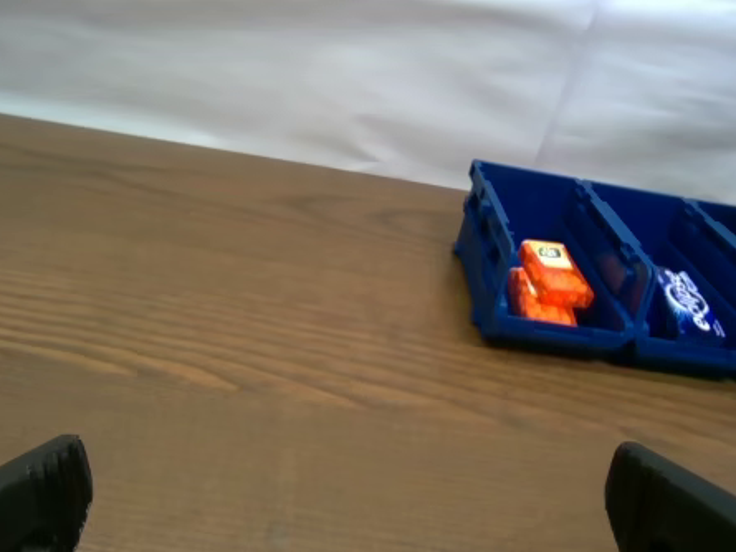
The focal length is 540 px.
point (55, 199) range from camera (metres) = 0.441
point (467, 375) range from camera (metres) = 0.361
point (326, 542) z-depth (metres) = 0.246
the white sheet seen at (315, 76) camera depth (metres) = 0.547
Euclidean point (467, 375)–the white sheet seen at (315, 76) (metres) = 0.350
